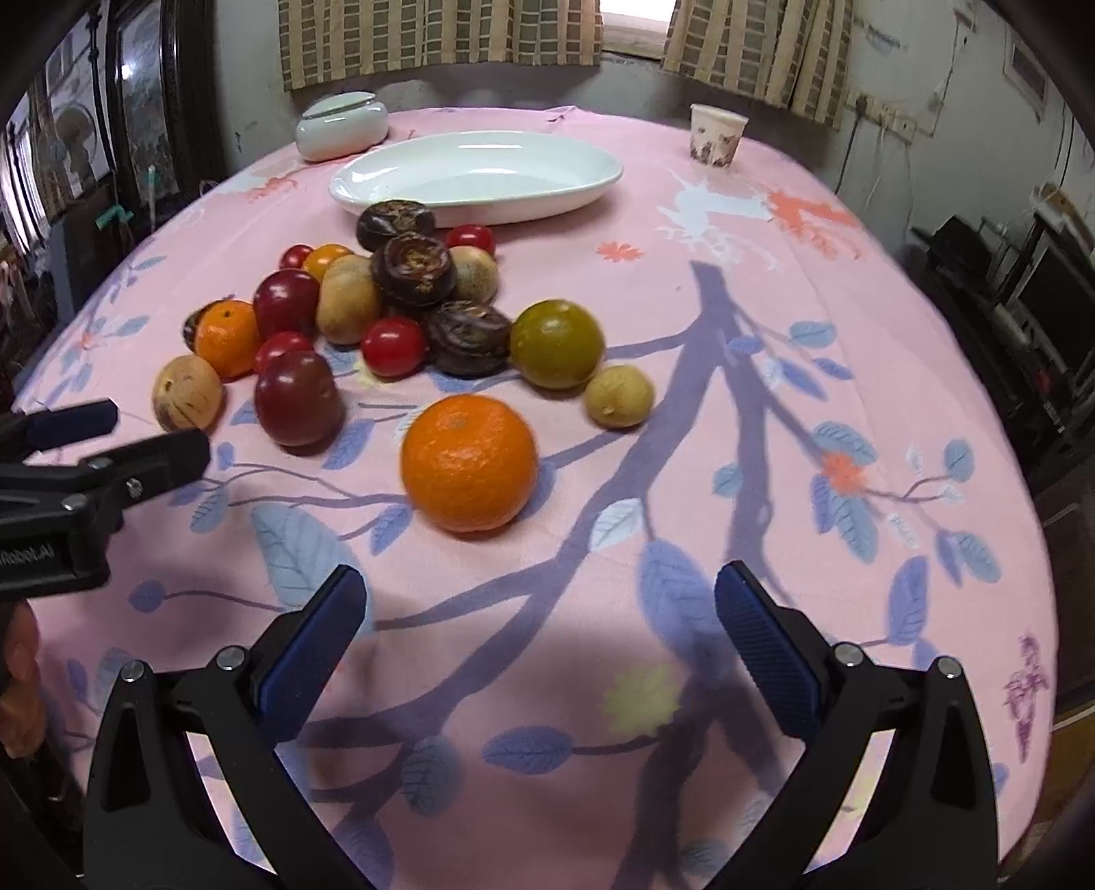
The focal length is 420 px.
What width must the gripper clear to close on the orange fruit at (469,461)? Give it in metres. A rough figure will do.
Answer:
About 0.04 m across.
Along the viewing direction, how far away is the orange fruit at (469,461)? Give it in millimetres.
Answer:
Around 122 mm.
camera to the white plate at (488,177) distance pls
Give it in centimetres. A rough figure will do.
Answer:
It's about 34 cm away.
